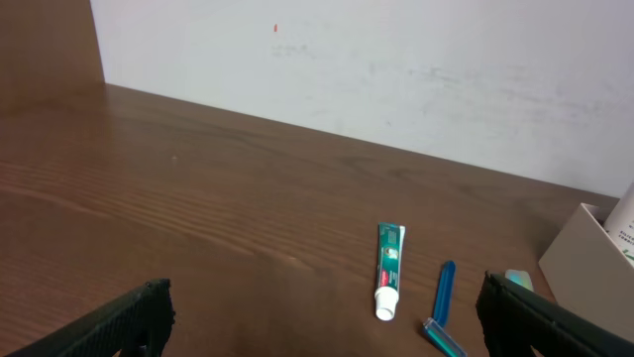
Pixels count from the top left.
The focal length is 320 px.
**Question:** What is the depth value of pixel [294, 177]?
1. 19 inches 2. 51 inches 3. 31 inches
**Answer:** 1.

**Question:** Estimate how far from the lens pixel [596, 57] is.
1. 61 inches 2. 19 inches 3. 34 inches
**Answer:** 2.

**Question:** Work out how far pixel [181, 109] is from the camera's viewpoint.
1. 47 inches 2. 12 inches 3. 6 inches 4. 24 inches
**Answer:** 4.

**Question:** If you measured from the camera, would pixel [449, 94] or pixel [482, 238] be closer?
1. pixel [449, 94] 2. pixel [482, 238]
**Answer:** 2.

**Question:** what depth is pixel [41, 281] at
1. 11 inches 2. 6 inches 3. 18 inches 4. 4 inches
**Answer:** 1.

